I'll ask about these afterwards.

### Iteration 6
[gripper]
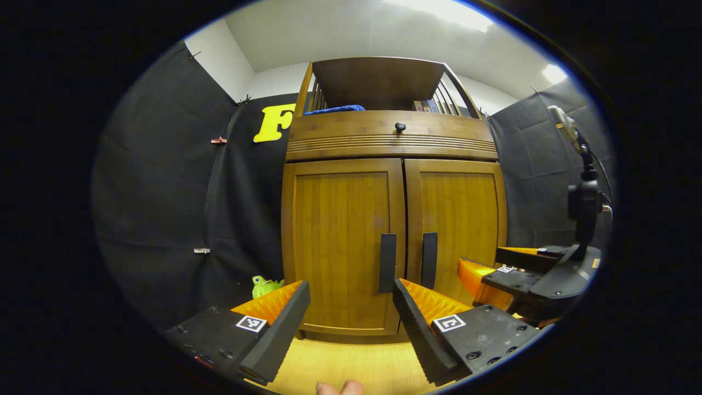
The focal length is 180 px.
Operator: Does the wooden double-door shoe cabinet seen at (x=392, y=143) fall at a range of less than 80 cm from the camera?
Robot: yes
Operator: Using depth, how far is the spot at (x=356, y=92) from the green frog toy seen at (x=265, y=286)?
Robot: about 105.5 cm
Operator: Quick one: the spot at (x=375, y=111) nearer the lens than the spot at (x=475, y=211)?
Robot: no

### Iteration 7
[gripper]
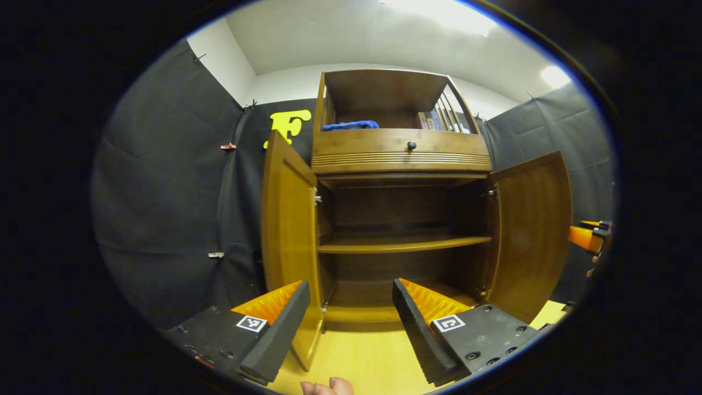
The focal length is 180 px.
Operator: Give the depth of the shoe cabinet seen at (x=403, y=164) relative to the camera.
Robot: about 46.7 cm
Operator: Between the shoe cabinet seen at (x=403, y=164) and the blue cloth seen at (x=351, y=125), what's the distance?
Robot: about 24.3 cm
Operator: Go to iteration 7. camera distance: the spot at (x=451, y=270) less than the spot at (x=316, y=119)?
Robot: no
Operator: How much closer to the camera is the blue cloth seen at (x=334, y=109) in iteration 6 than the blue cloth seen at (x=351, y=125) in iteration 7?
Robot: 7.3 cm
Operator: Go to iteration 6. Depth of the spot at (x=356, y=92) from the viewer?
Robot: about 76.0 cm
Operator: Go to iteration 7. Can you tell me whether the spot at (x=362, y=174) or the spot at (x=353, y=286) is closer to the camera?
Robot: the spot at (x=362, y=174)
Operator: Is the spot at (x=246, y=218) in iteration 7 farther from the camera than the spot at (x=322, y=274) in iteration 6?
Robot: yes
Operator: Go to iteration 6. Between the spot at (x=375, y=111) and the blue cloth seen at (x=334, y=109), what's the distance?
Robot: about 13.9 cm
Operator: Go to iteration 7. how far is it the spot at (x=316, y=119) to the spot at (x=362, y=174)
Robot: about 29.0 cm
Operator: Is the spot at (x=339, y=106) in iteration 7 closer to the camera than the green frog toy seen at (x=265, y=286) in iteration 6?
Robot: no
